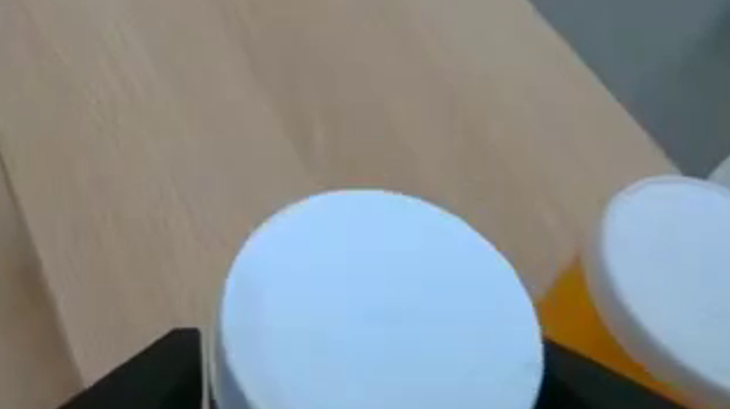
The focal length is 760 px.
Straight-line distance, the white bottle located at x=377, y=384 to the spot at pixel x=156, y=386: 25 millimetres.
Straight-line distance, the spot at pixel x=331, y=96 to the spot at pixel x=568, y=15: 1963 millimetres.
Straight-line distance, the spot at pixel x=577, y=198 to the spot at pixel x=240, y=166: 102 millimetres.
Straight-line distance, the spot at pixel x=366, y=152 to the spot at pixel x=517, y=45: 83 millimetres.
The distance from the camera to the spot at pixel x=331, y=96 comes out to 233 millimetres.
The estimated depth of the white bottle located at x=377, y=384 from the camera is 77 millimetres.
